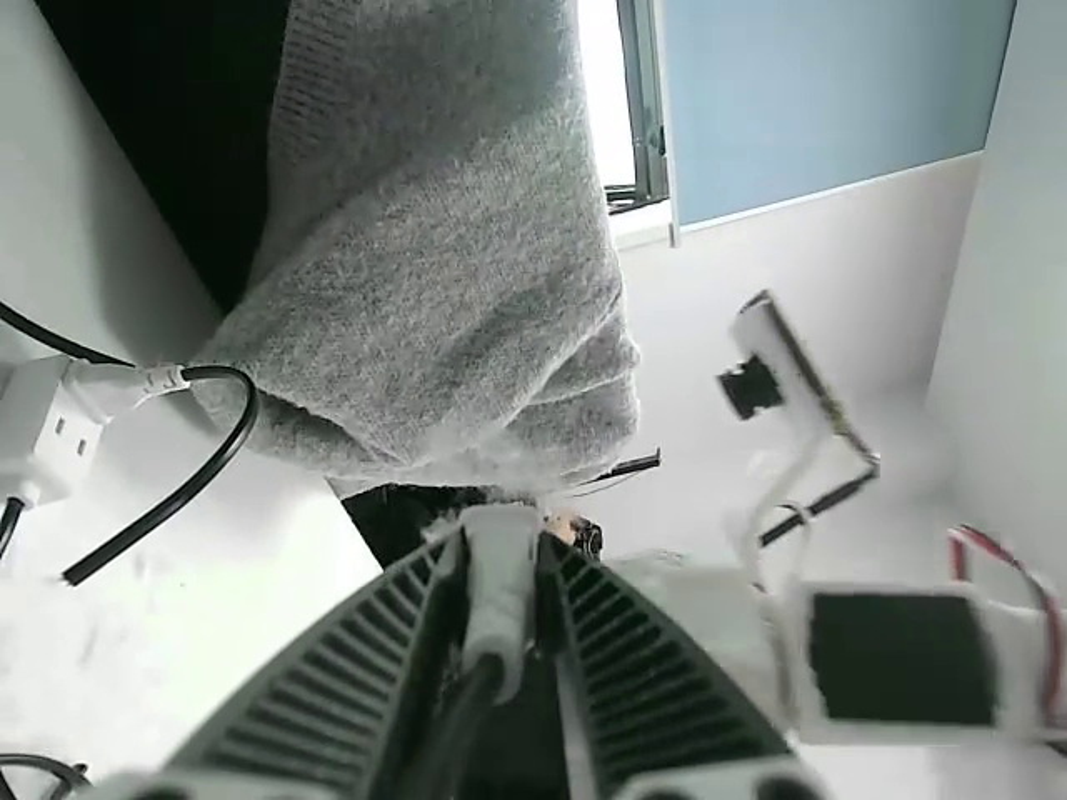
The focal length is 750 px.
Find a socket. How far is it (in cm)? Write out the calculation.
Position in the image: (42, 430)
Endpoints: (51, 359), (51, 502)
Size in pixels = 502 - 359 = 143 px
Physical size: about 5.6 cm
Distance = focal length * physical size / size in pixels = 750 * 5.6 / 143 = 29.4 cm
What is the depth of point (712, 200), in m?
2.387
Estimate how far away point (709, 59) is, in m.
2.085
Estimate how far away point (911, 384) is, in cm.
317.4
